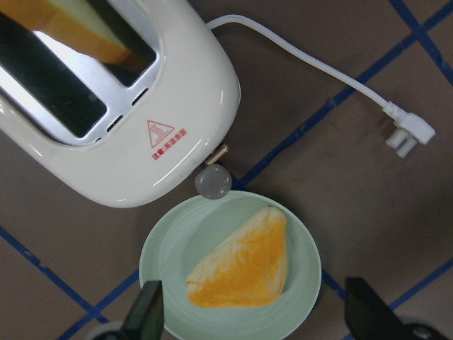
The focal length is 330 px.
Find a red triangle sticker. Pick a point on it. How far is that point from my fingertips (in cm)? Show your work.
Where the fingertips would meet: pixel (252, 290), depth ≈ 16.0 cm
Red triangle sticker: pixel (159, 130), depth ≈ 18.9 cm
Ahead = object depth − fingertip depth = 18.9 − 16.0 = 2.9 cm
Right of the fingertips ≈ -5.2 cm
Down from the fingertips ≈ -8.2 cm
Total distance = √(ahead² + right² + down²) = √(2.9² + (-5.2)² + (-8.2)²) = 10.1 cm
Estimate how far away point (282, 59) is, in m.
0.329
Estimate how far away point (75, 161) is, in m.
0.194
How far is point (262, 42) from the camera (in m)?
0.325
